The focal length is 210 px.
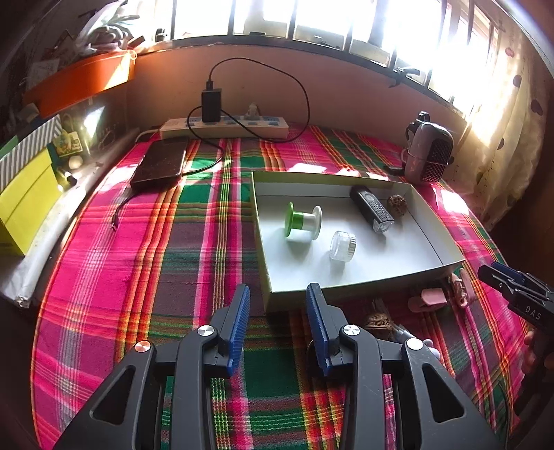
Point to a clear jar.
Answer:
(343, 246)

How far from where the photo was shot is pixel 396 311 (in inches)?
6.77

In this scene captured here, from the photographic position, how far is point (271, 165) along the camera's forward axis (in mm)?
307

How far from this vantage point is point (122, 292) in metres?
0.15

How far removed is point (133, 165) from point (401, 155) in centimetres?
60.2

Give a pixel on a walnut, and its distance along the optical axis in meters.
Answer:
[396, 205], 0.252 meters

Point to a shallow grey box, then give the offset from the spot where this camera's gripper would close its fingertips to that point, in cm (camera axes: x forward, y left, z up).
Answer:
(381, 282), offset (2.4, -8.4, -0.3)

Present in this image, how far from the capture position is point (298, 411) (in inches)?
4.34

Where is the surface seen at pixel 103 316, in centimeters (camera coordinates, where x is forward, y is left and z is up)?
(12.9, 15.0, -7.1)

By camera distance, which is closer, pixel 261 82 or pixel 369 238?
pixel 369 238

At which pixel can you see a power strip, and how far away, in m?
(225, 126), 0.359 m

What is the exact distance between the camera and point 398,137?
1.726 feet

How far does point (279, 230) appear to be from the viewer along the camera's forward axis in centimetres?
22.0

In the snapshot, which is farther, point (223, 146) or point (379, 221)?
point (223, 146)

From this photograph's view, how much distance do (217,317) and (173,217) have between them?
0.16 metres

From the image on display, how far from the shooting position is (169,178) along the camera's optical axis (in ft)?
0.81

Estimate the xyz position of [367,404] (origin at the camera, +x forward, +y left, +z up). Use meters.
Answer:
(0.041, -0.025, -0.047)

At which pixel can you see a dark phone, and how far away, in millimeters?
(161, 163), 268 millimeters

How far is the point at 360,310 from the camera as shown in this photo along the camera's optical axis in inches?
6.71

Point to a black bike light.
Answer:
(372, 208)

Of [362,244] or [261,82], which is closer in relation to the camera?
[362,244]

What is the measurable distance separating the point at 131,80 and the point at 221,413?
0.61 metres

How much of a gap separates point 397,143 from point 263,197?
0.54m
